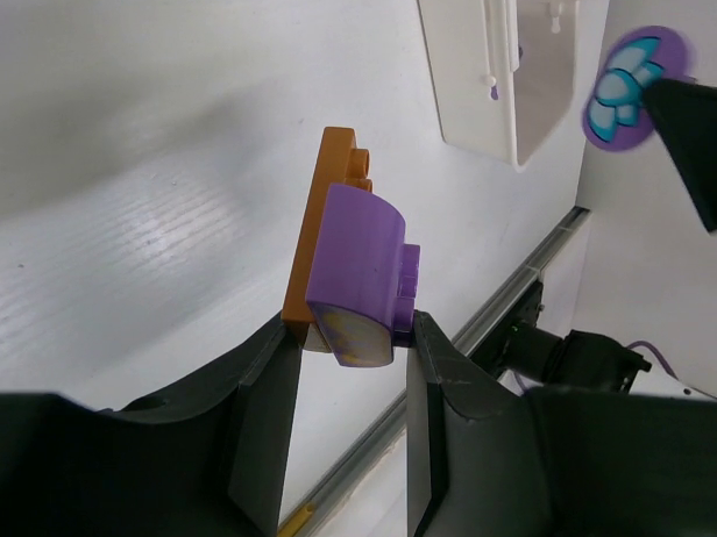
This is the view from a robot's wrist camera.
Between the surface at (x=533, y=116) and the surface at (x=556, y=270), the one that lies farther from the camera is the surface at (x=556, y=270).
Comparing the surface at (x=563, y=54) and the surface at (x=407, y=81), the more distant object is the surface at (x=563, y=54).
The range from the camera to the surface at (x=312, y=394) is 31.3 cm.
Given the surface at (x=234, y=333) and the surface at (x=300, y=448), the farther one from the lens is the surface at (x=300, y=448).
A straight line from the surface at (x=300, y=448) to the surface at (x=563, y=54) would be 34.1 cm long.
